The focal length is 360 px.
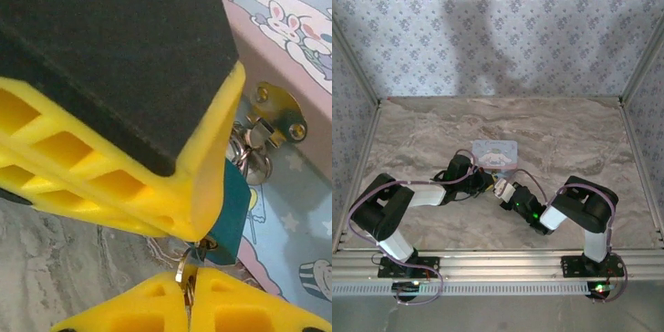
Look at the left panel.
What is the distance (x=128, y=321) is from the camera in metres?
0.07

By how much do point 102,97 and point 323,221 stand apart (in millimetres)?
89

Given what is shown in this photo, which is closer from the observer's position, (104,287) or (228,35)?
(228,35)

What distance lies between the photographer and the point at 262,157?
0.11 metres

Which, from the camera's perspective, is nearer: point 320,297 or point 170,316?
point 170,316

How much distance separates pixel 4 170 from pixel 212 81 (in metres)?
0.04

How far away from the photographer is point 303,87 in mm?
99

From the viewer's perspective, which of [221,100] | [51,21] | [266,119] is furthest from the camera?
[266,119]

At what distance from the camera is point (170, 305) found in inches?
2.87

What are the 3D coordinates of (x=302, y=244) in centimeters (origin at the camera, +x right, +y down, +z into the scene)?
(4.5, 2.6, 11.6)

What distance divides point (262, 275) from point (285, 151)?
2.17 inches

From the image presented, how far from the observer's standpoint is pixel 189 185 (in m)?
0.06

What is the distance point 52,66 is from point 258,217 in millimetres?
104

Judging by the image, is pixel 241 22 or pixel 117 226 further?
pixel 241 22

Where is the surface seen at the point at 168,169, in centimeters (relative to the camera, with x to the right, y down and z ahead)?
(0.0, 0.1, 5.3)

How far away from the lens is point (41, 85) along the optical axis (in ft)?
0.13

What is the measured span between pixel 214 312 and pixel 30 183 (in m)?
0.04

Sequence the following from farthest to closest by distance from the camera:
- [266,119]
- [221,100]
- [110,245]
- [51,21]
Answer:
[110,245]
[266,119]
[221,100]
[51,21]

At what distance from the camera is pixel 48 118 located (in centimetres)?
4.6

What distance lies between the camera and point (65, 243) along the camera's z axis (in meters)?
0.13

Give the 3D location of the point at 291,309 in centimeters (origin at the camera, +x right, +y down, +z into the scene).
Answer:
(2.5, 2.8, 7.0)

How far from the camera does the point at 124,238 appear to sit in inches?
5.35

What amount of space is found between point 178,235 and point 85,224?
0.216 feet
